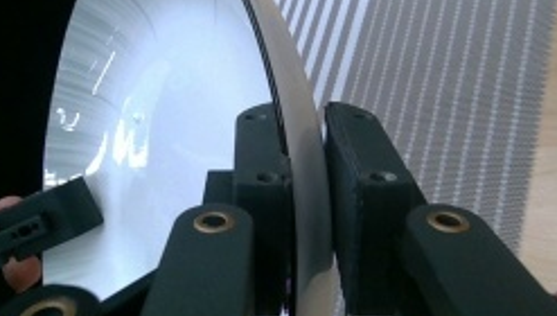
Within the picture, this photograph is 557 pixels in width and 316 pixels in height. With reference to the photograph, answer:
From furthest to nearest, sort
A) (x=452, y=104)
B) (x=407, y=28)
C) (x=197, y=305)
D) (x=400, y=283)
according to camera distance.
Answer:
(x=407, y=28), (x=452, y=104), (x=400, y=283), (x=197, y=305)

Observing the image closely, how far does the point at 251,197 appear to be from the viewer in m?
0.07

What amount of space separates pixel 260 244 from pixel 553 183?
21.4 cm

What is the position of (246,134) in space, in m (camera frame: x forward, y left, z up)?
(0.090, 0.006, 0.004)

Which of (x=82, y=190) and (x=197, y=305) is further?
(x=82, y=190)

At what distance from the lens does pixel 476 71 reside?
0.973ft

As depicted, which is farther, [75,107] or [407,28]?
[407,28]

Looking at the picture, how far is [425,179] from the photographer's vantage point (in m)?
0.30

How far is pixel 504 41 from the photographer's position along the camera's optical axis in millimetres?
289

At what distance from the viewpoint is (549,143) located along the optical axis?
0.25 meters

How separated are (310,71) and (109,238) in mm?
263

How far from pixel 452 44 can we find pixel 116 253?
9.54 inches

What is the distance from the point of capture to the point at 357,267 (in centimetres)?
7.8

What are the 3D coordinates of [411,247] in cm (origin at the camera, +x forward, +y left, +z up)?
(6.9, -1.8, -1.2)

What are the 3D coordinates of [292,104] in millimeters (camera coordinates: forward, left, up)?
(91, -2, 10)

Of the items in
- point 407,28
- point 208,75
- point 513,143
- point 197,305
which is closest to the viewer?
point 197,305

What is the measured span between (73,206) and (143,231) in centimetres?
3.8

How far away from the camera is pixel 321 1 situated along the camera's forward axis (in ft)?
1.49

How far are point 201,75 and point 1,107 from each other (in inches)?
33.00

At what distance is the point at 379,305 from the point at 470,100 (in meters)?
0.24

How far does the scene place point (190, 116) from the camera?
17.5 cm

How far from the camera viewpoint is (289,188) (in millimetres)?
76

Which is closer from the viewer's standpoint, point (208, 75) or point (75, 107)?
point (208, 75)
